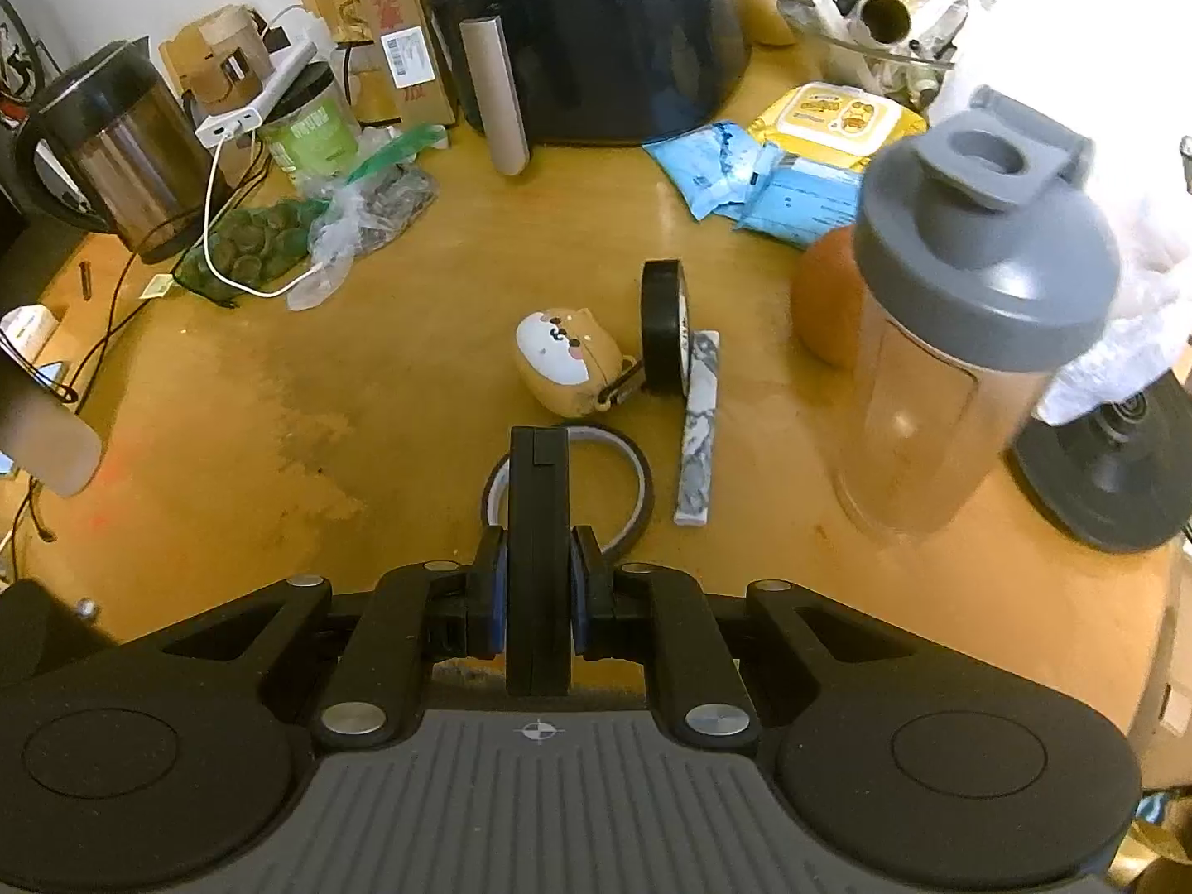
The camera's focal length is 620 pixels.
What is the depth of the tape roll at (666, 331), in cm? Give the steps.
True size ~ 6.8 cm
Edges: (663, 260), (669, 394)
Size in pixels = sqrt((669 - 663)**2 + (394 - 260)**2) = 134 px
Distance = focal length * true size / size in pixels = 620 * 6.8 / 134 = 31.5 cm
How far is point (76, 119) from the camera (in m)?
0.49
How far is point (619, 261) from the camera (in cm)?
41.8
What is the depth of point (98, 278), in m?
0.69
